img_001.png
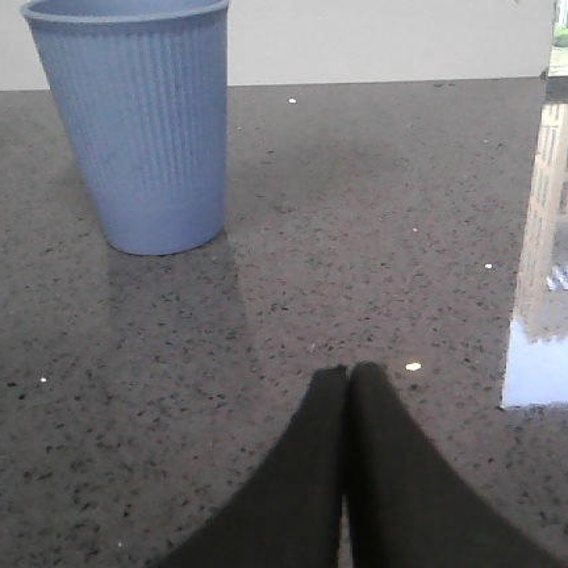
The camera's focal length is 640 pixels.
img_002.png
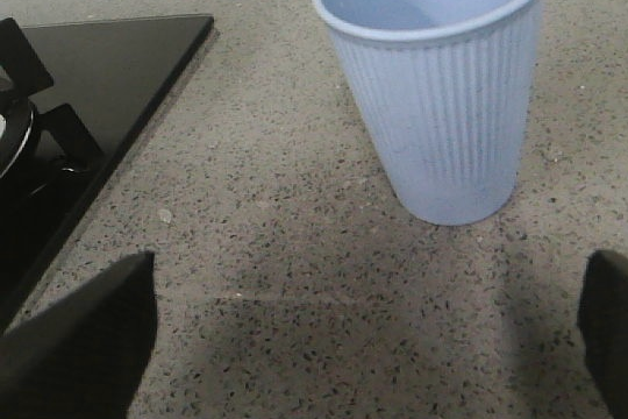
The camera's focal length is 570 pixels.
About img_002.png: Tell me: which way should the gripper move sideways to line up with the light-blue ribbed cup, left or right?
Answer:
right
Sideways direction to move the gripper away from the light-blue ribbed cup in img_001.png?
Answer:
right
